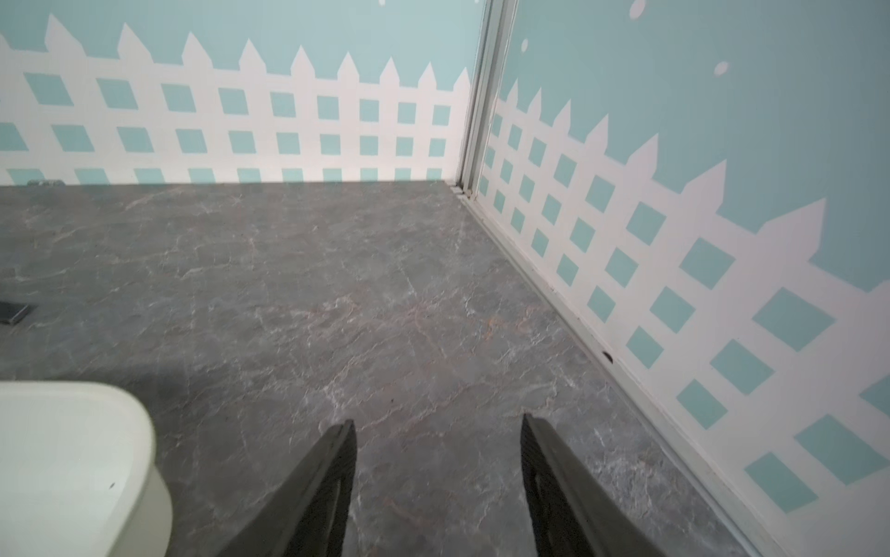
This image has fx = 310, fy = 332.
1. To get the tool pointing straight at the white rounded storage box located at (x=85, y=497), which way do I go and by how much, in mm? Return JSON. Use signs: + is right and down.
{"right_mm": -176, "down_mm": 76}
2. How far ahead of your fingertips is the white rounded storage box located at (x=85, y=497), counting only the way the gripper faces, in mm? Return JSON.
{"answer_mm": 27}
